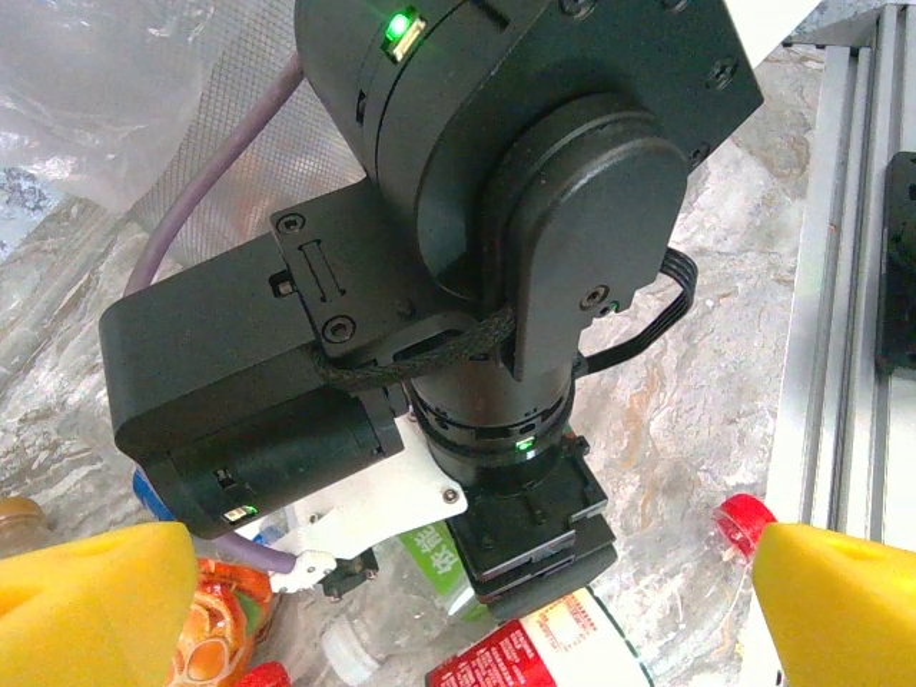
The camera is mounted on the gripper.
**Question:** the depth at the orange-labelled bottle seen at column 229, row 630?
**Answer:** 0.293 m

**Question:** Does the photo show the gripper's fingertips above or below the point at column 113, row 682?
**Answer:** above

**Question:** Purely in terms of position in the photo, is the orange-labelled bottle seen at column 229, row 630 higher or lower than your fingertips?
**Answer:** lower

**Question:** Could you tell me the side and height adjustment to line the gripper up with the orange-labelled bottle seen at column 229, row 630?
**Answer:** 0.127 m left, then 0.191 m down

